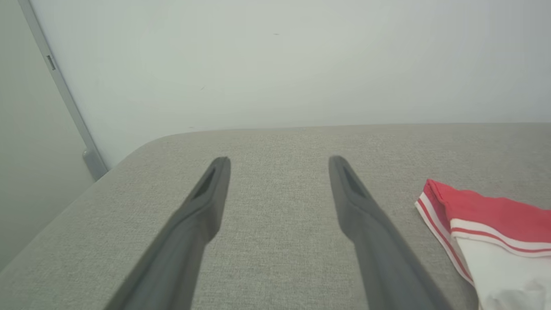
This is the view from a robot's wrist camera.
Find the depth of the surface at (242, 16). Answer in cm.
Maybe 55.4 centimetres.
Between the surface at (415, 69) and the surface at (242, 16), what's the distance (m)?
About 0.418 metres, straight-line.
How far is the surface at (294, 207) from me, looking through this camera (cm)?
28.9 centimetres from the camera.
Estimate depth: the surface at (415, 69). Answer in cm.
About 55.4 centimetres.
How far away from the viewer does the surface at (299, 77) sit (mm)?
I'd estimate 605 millimetres.
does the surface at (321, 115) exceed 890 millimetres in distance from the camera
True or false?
False.
